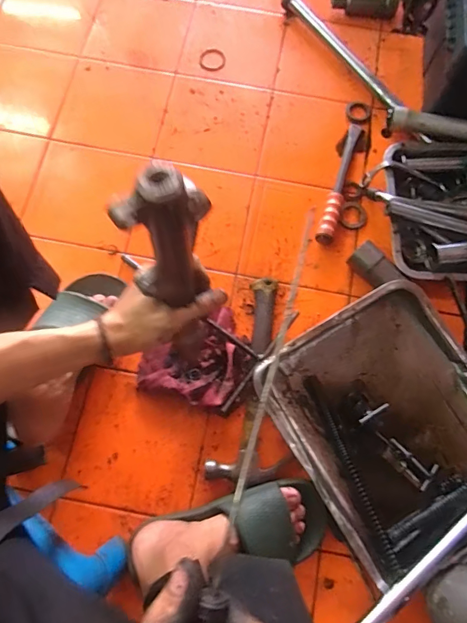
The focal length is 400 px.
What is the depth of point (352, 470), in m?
0.599
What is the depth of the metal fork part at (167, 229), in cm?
34.1
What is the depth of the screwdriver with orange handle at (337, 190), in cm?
73.5
